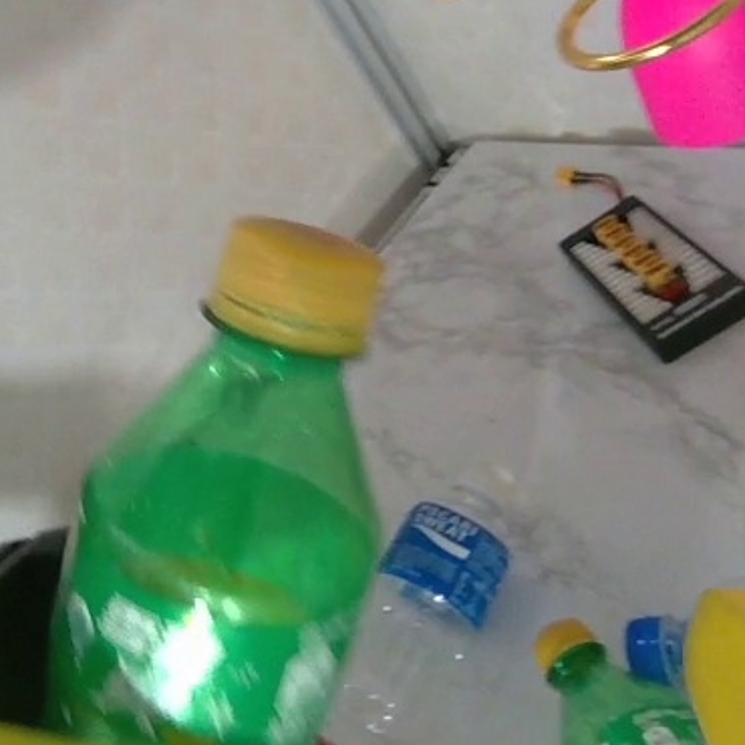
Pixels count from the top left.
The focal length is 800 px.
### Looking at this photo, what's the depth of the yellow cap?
5.5 inches

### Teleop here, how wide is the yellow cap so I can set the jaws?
1.1 inches

